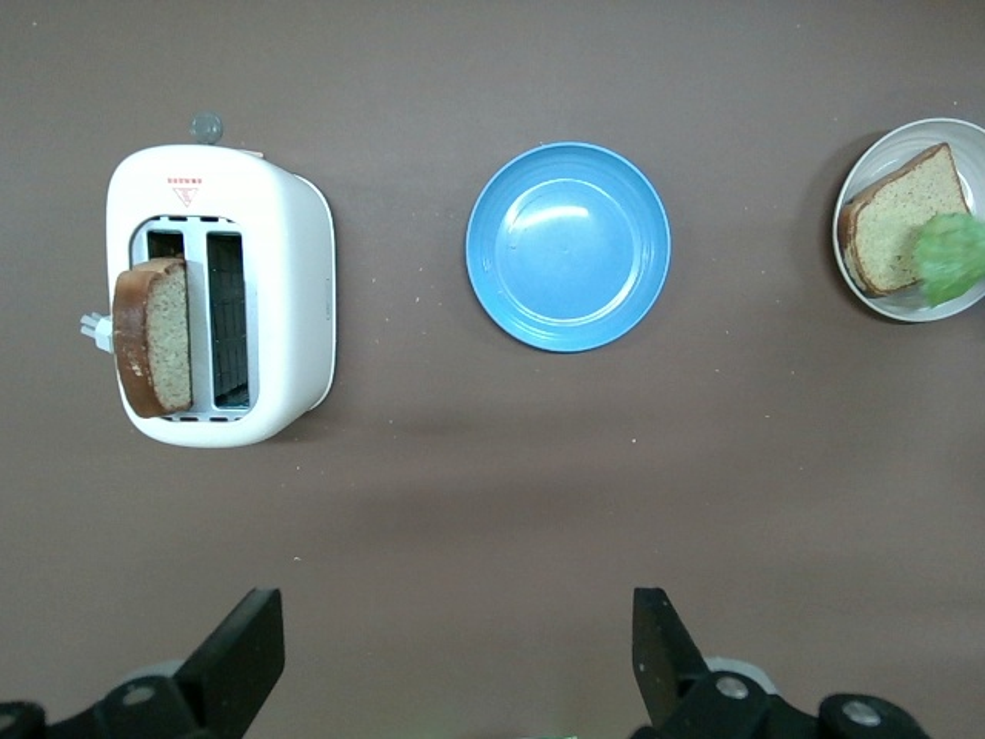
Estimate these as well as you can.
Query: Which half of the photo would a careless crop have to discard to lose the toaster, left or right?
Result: left
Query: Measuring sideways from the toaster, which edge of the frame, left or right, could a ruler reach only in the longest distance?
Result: right
